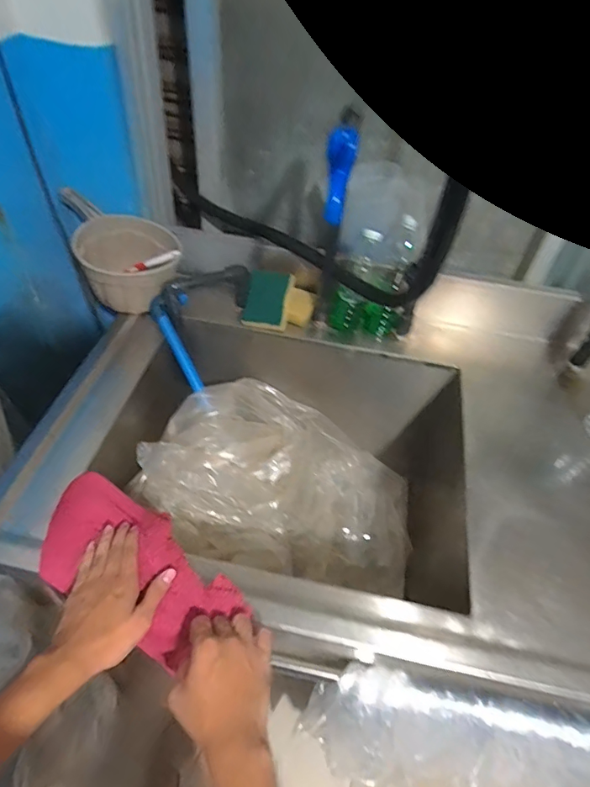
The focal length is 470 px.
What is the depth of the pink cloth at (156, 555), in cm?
56.1
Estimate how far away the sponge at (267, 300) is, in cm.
84.0
